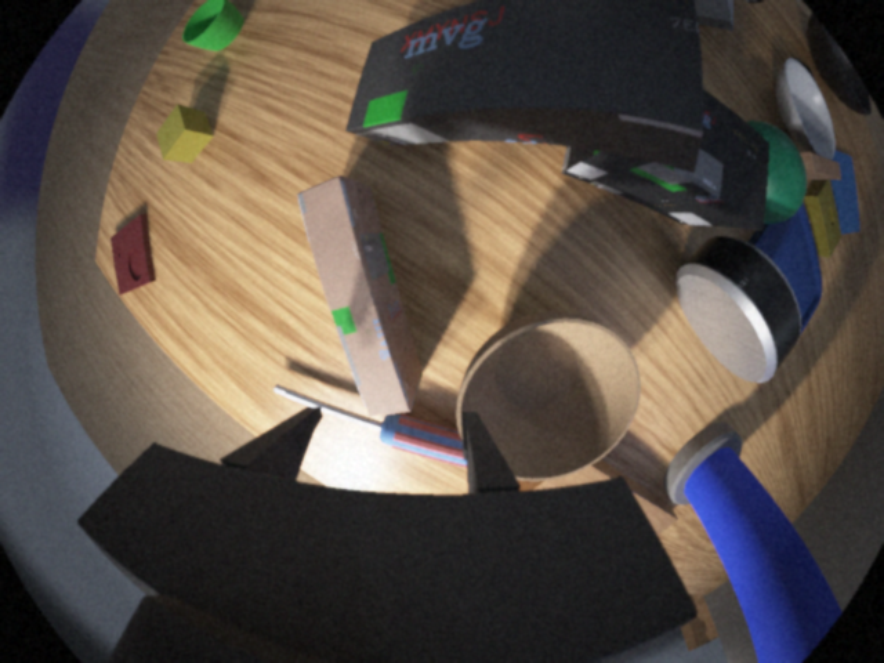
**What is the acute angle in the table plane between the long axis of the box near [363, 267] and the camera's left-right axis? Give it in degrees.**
76

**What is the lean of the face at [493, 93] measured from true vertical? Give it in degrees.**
54

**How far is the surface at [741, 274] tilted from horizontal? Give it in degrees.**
58

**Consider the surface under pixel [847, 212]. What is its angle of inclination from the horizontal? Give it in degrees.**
0

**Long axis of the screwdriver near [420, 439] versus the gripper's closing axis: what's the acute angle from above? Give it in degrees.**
16

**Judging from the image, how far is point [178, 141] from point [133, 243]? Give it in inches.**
5.0

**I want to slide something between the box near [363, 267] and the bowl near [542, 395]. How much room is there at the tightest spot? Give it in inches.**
0.9

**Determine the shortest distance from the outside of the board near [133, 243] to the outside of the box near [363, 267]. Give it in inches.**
8.0

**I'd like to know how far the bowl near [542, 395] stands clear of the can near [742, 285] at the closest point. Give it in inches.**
2.2

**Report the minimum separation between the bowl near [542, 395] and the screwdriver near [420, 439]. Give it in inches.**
0.7

